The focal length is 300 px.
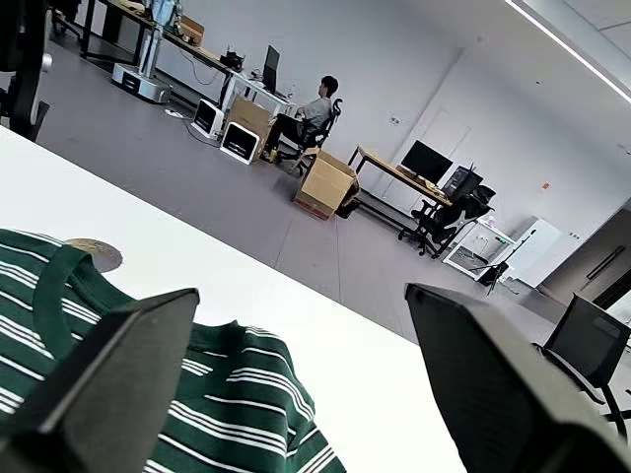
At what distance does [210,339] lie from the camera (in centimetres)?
26.7

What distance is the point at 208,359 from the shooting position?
255mm

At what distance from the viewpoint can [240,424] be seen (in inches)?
8.79

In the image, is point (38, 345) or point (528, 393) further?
point (38, 345)

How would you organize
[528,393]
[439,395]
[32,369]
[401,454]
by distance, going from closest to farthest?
[528,393] → [439,395] → [32,369] → [401,454]

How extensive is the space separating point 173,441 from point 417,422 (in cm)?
26.2

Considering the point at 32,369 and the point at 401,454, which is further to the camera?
the point at 401,454

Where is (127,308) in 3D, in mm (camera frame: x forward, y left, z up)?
(72, 44, -12)

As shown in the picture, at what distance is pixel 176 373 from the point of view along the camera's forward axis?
0.086m

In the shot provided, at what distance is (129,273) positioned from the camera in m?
0.300

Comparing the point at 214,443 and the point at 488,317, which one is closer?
the point at 488,317

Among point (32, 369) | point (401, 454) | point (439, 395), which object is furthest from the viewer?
point (401, 454)

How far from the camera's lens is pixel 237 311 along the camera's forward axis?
1.090 ft

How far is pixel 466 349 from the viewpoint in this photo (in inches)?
2.74

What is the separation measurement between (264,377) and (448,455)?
0.777 ft

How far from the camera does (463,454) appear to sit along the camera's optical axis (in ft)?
0.224

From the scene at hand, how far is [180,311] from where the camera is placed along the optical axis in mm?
87

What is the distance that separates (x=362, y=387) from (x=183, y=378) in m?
0.194

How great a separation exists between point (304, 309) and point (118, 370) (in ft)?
1.096

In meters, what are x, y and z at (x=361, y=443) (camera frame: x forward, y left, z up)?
(0.281, -0.046, -0.174)

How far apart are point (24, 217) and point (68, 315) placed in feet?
0.444

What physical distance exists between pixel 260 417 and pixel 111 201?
0.316 m

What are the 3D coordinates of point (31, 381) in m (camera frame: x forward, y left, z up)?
(0.190, 0.182, -0.079)
